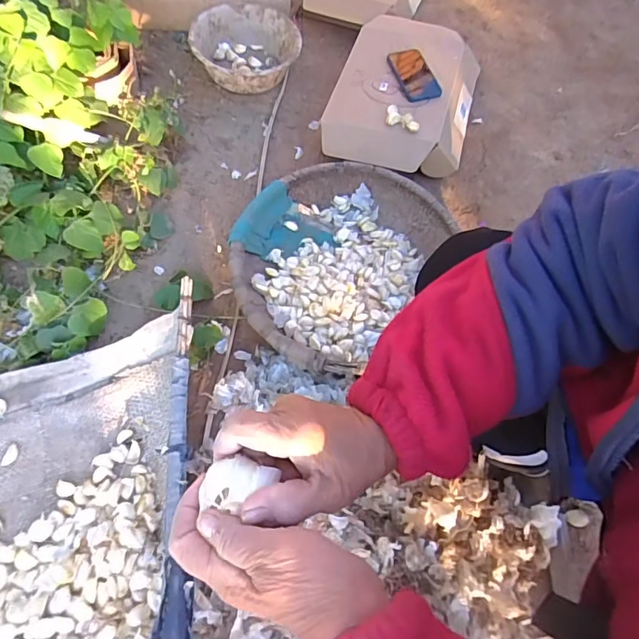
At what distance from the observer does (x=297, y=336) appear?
2.701ft

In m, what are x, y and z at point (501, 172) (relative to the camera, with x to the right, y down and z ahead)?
(0.413, -0.335, 1.079)

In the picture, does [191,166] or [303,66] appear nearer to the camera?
[191,166]

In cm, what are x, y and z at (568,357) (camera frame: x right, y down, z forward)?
(17.7, 2.6, 35.0)

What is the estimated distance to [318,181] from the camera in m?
0.981

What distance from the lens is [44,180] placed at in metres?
0.927

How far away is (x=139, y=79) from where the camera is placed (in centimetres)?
113.0

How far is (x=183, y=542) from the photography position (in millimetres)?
297

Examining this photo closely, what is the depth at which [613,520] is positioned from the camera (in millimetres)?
313

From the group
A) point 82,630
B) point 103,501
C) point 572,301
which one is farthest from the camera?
point 103,501

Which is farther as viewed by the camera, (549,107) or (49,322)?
(549,107)

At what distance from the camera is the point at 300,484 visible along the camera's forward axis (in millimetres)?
302

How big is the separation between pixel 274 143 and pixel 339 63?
324 millimetres

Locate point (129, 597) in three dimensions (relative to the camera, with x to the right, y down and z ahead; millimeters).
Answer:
(-253, 367, 670)

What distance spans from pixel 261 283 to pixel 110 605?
52.0cm

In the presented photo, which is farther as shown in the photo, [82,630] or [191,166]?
[191,166]

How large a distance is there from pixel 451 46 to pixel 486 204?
45.2 cm

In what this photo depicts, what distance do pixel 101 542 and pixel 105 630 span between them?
0.347ft

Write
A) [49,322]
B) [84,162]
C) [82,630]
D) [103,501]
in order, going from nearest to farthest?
1. [82,630]
2. [103,501]
3. [49,322]
4. [84,162]

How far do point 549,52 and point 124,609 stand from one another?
1.549 metres

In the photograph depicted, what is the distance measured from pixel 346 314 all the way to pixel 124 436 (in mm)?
413

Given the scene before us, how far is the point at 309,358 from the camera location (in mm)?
779

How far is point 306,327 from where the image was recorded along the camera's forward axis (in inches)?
32.85
